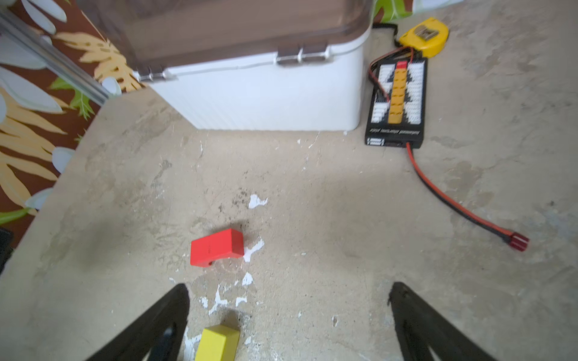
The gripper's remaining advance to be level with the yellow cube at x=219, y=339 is 5.7 centimetres.
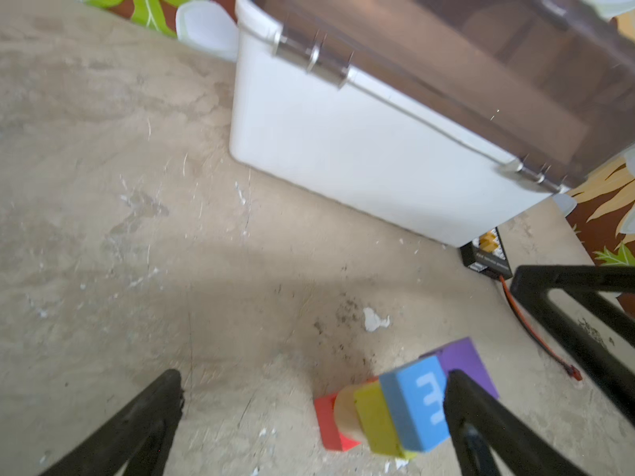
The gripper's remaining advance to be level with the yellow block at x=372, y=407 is 2.5 centimetres.
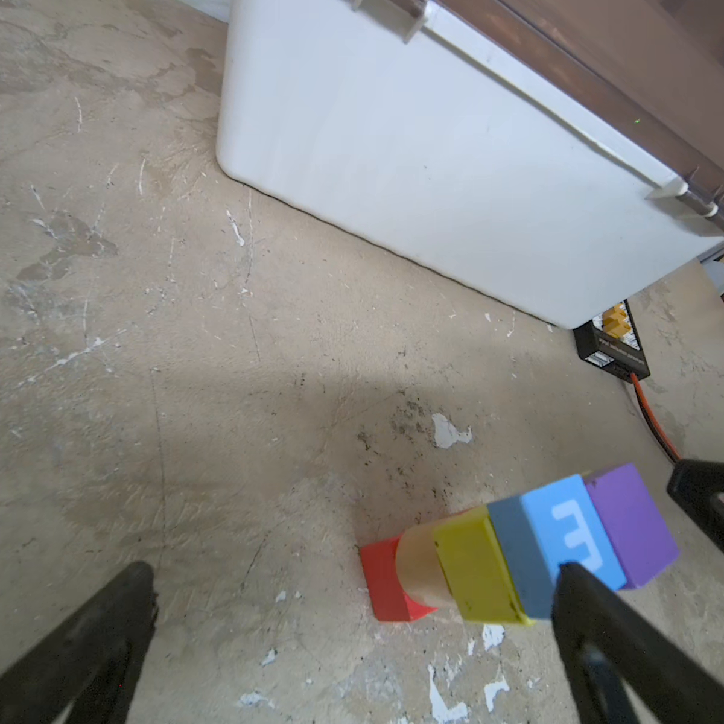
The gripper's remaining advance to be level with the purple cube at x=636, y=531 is 2.9 centimetres.
